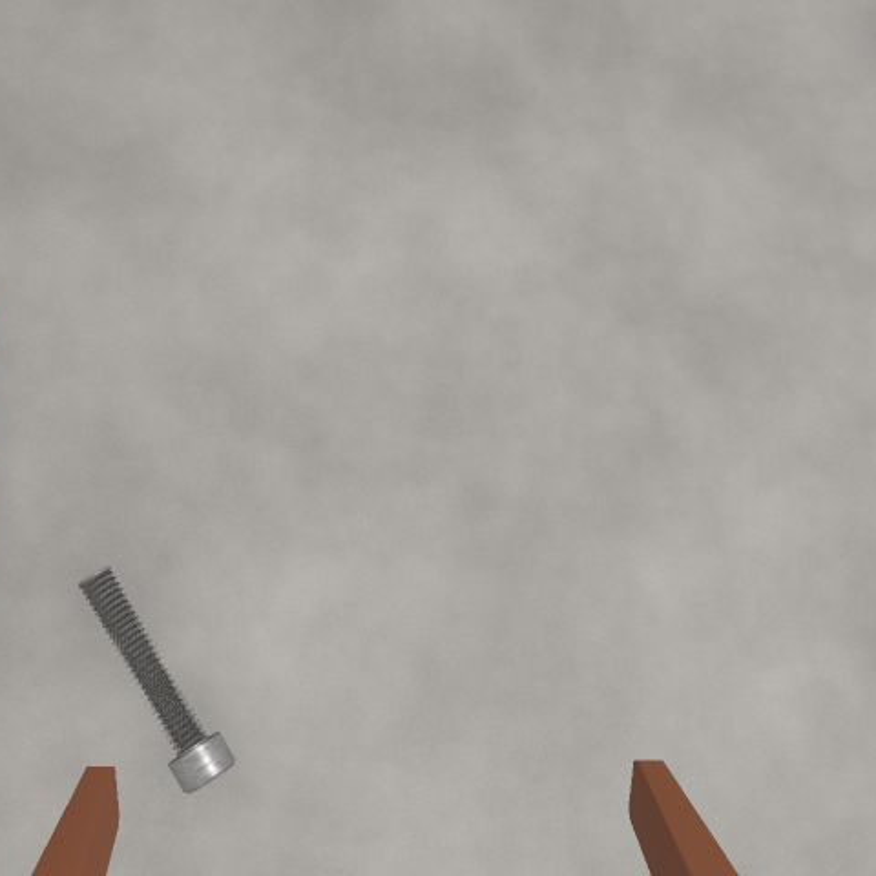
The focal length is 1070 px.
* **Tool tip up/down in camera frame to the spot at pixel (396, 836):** Down.
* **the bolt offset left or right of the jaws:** 6cm left.
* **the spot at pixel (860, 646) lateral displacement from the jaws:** 19cm right.
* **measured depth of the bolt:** 33cm.
